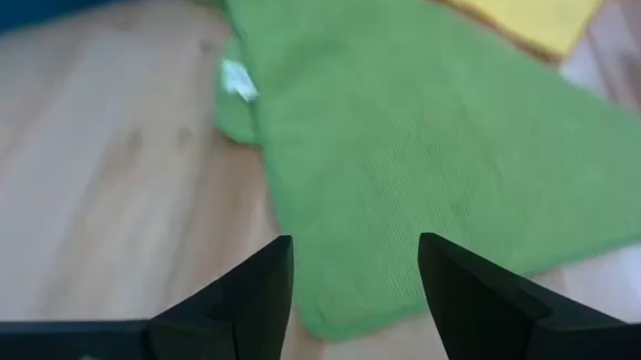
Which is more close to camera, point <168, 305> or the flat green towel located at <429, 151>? point <168, 305>
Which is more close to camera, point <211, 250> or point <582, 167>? point <211, 250>
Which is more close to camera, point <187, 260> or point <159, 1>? point <187, 260>
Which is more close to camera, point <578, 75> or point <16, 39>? point <16, 39>
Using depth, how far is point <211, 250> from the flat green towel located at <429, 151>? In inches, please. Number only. 5.6
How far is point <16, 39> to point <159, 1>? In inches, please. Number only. 3.7
